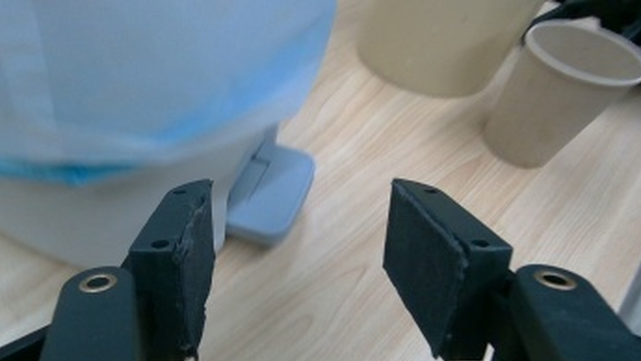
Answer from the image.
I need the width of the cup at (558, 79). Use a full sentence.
The estimated width of the cup at (558, 79) is 2.6 in.
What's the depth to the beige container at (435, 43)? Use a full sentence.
Relative to the camera, the beige container at (435, 43) sits at a depth of 12.6 in.
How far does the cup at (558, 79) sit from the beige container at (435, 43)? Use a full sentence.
The vector from the beige container at (435, 43) to the cup at (558, 79) has a length of 3.9 in.
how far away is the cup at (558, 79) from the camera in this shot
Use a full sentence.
From the viewpoint of this photo, the cup at (558, 79) is 9.8 in away.
